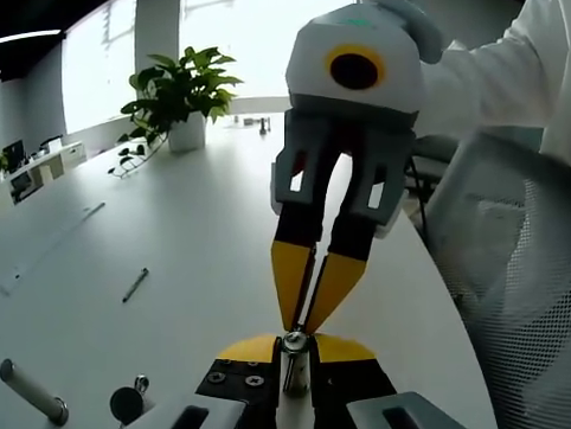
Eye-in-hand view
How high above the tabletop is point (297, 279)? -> 8.2 cm
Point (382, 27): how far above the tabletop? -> 20.5 cm
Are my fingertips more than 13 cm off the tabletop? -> no
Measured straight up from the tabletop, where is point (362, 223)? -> 10.5 cm
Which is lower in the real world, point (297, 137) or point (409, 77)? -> point (297, 137)
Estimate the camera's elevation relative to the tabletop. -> 16.9 cm
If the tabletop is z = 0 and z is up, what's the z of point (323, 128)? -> 14.7 cm
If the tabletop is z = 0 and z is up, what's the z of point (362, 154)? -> 13.4 cm
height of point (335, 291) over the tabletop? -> 7.8 cm
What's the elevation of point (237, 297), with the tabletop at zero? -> 0.0 cm
